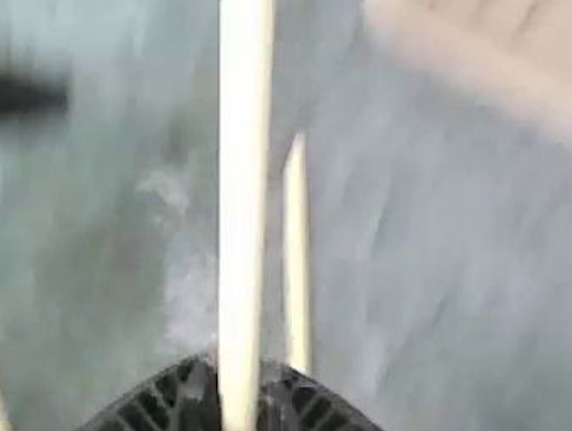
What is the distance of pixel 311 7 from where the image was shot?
309 millimetres

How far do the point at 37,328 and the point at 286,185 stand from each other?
0.338ft

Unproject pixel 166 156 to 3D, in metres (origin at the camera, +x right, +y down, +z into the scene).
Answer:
(-0.045, -0.022, 0.287)

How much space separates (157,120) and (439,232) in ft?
0.376

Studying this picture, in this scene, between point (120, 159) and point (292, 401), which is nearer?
point (292, 401)

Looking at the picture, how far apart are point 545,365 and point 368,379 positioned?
0.215 feet

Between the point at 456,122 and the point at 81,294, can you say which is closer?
the point at 81,294

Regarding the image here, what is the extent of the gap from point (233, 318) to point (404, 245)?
0.178m

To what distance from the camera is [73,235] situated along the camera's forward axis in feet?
0.903

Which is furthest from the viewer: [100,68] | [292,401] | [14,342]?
[100,68]

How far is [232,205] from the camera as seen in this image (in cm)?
10.9

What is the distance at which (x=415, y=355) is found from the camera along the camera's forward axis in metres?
0.272

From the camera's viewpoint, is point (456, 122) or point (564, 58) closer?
point (564, 58)

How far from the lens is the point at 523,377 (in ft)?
0.895

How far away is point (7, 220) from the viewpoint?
275mm

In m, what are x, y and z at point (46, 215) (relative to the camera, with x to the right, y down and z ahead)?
(-0.087, 0.000, 0.277)

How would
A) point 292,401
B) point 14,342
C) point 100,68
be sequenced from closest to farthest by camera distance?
point 292,401, point 14,342, point 100,68

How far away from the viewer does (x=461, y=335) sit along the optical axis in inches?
10.85

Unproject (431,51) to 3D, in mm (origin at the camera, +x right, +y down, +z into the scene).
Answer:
(57, -65, 305)

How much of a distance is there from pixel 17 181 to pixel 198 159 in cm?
6.6

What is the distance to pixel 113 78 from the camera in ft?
0.965

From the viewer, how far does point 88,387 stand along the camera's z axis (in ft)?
0.855

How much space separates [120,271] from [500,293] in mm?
140
